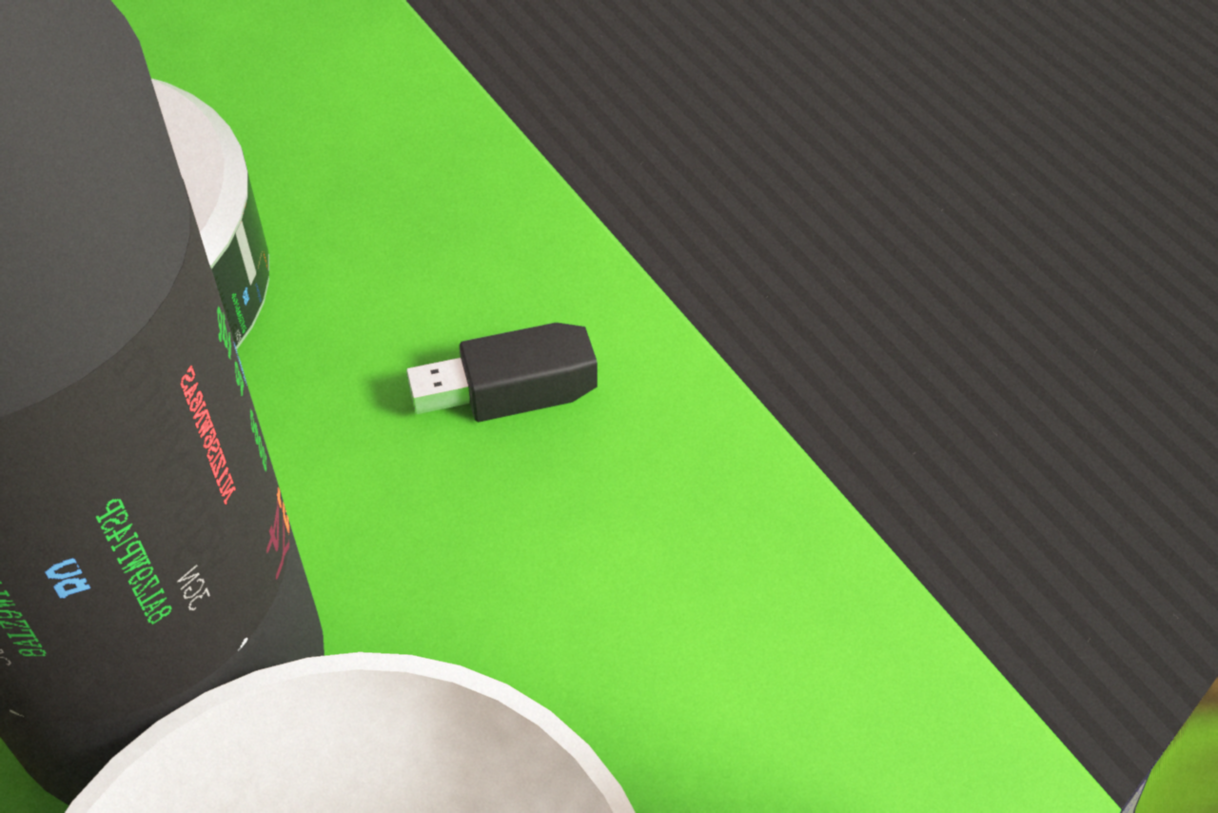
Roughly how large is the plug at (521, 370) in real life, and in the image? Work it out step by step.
Actual size ≈ 3.9 cm
Edges: (411, 393), (595, 356)
Size in pixels = √((595 − 411)² + (393 − 356)²) = 188 px
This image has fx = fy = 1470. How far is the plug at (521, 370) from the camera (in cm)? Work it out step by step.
Depth = focal length × actual size ÷ size in pixels = 1470 × 3.9 ÷ 188 = 30.5 cm
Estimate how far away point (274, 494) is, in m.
0.238
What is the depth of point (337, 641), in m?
0.283
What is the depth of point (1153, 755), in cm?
107.4
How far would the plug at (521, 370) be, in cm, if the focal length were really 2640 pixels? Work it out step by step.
Depth = focal length × actual size ÷ size in pixels = 2640 × 3.9 ÷ 188 = 54.8 cm
